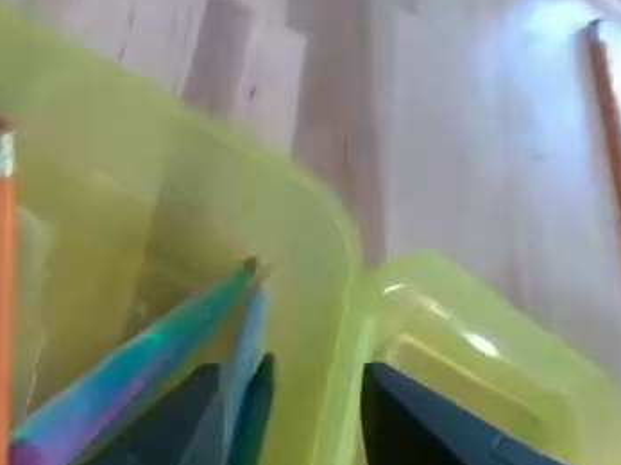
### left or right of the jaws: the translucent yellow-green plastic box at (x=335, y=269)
right

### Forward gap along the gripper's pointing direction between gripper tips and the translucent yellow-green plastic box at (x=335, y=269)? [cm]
~6.9 cm

